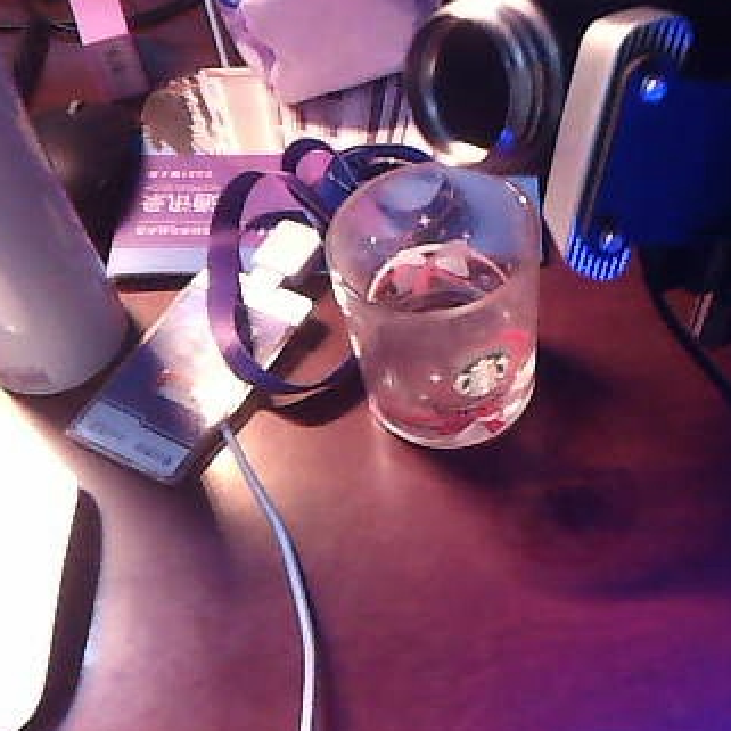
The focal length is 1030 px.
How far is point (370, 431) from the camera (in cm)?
43.5
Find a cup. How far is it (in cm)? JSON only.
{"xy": [431, 242], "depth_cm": 38.5}
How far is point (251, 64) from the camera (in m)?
0.540
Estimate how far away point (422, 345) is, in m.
0.367
